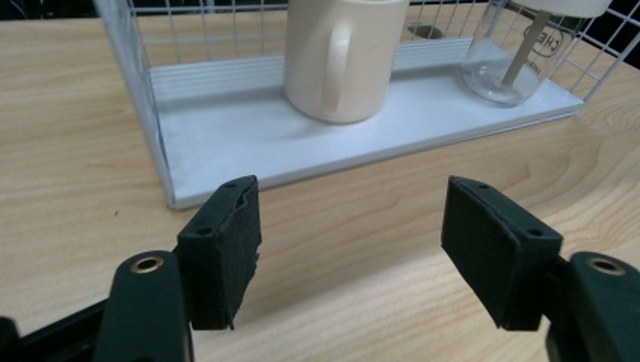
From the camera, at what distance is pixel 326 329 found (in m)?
0.17

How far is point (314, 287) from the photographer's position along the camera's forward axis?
182mm

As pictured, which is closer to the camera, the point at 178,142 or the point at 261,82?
the point at 178,142

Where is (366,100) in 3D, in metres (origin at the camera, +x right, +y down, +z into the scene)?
(0.034, -0.061, 0.247)

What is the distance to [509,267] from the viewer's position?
2.78 inches

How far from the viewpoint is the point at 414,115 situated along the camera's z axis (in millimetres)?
279

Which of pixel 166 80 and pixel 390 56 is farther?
pixel 166 80

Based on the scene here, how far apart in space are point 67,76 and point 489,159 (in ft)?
1.21

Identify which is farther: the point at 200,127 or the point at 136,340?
the point at 200,127

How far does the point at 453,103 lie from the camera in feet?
0.98

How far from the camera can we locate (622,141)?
32.0 cm

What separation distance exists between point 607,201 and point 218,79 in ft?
1.09

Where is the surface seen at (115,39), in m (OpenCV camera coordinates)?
(-0.069, -0.048, 0.109)

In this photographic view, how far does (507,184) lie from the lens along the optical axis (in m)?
0.26

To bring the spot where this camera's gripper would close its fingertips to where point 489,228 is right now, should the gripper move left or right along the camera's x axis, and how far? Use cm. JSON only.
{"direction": "right", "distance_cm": 3.1}

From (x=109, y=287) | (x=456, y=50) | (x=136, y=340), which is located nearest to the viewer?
(x=136, y=340)

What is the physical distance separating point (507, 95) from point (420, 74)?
82 millimetres

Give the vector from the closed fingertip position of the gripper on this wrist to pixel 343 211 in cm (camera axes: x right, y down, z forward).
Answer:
(0.6, 1.3, 10.6)

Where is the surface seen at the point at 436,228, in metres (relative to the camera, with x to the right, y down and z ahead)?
(0.078, 0.032, 0.220)

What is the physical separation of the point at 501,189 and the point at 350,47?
0.16m

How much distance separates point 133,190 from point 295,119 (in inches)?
4.84

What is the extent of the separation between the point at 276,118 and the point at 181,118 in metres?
0.07

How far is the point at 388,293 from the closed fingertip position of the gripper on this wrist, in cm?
9.6

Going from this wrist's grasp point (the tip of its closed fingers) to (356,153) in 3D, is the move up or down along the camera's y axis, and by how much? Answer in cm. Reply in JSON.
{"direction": "up", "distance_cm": 2.8}

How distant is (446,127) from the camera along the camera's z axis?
27.3cm

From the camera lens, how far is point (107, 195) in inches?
8.06

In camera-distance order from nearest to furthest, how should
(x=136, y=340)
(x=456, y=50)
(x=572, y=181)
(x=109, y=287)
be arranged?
(x=136, y=340), (x=109, y=287), (x=572, y=181), (x=456, y=50)
